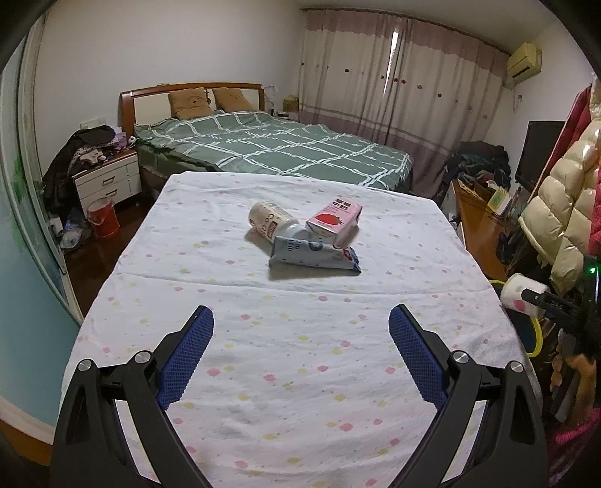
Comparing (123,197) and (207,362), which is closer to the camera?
(207,362)

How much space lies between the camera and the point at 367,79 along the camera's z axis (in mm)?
2388

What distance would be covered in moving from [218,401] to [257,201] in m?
0.339

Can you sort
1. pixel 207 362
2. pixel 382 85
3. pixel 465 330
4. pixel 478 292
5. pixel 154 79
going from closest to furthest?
pixel 207 362
pixel 465 330
pixel 478 292
pixel 154 79
pixel 382 85

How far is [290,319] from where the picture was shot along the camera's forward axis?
0.763ft

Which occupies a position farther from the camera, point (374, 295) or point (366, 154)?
point (366, 154)

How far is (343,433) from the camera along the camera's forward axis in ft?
0.467

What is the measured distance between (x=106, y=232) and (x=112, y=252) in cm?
21.1

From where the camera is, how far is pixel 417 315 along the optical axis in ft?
0.838

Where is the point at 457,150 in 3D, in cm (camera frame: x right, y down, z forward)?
(176.3, -107.2, 194.4)

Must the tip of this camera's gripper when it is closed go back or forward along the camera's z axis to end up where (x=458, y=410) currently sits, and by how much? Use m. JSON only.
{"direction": "back", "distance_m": 0.090}

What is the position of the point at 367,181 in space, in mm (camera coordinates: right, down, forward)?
(335, -322, 1056)

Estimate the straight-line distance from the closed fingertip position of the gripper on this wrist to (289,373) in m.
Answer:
0.095

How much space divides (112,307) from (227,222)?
21.7cm

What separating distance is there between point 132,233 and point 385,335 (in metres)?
1.742

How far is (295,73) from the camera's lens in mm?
2791

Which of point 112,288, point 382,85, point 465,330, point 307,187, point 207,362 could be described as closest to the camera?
point 207,362

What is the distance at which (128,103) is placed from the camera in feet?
4.282

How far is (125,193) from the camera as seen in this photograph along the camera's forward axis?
146.2 cm

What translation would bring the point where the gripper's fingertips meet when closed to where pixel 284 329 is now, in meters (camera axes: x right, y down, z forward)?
(-0.014, 0.047, 0.092)

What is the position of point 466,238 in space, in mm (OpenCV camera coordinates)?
(766, -39, 852)

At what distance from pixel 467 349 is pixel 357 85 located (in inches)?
130.89

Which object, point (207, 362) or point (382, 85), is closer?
point (207, 362)

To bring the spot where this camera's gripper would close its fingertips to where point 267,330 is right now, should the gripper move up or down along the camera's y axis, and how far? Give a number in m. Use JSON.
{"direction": "down", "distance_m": 0.047}

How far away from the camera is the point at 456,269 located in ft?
1.129

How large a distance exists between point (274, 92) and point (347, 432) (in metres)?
3.599

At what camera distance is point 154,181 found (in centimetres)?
143.9
